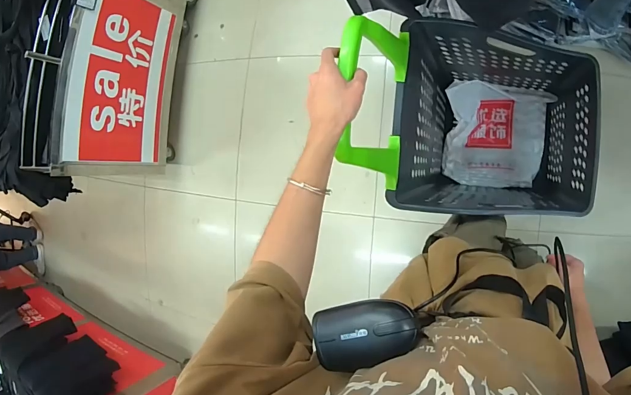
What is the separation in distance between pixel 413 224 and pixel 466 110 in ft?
1.561

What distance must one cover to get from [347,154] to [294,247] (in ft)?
0.557

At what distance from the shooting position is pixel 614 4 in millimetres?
418

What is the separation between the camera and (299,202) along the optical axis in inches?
16.27

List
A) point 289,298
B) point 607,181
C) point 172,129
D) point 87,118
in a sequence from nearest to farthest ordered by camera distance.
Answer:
point 289,298 → point 607,181 → point 87,118 → point 172,129

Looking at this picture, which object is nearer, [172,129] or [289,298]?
[289,298]

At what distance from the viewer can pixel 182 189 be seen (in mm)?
1546

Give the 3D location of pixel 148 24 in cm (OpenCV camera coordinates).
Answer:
(-67.9, -63.1, 122.4)

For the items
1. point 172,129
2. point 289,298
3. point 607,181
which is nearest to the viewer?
point 289,298

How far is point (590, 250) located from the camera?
96.0cm

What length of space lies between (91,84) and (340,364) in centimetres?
118.3

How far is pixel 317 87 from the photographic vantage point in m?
0.449

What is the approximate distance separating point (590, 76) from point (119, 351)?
2.092 m

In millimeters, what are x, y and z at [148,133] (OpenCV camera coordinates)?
(-662, -230, 1336)

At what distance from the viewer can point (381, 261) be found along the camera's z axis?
4.168 feet

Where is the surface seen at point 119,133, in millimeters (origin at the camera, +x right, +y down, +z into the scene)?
(-718, -211, 1200)

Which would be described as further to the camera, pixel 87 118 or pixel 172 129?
pixel 172 129

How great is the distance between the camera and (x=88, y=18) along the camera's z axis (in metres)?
0.953

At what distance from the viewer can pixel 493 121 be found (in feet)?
3.267

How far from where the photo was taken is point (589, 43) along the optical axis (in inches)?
33.20

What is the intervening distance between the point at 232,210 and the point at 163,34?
76.0 cm

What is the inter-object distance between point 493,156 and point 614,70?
50.7 centimetres

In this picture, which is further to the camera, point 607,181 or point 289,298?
point 607,181
